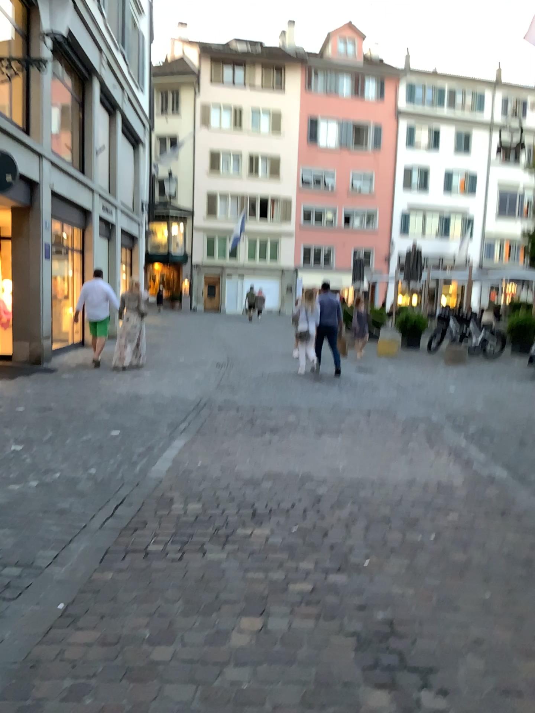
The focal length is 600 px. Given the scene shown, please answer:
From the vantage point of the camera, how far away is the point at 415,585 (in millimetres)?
2836

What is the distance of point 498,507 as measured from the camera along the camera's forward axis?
150 inches

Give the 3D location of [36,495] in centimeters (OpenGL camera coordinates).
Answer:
(-156, -100, -403)

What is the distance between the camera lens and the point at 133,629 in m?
2.44

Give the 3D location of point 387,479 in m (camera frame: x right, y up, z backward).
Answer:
(0.88, -0.94, -4.31)

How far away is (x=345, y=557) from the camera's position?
10.2 ft

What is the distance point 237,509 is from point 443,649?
1.74m

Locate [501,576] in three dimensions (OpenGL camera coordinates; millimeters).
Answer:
(1201, -1164, -3041)

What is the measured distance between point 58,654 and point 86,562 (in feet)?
2.74

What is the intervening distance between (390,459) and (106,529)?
2323mm

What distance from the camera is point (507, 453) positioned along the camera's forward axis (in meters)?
4.69

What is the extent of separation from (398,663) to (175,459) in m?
3.05

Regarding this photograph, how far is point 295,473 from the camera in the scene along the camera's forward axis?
454 cm

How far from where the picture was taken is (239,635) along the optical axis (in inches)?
94.5

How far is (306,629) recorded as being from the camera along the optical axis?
2451 millimetres

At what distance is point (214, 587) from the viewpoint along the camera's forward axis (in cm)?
280
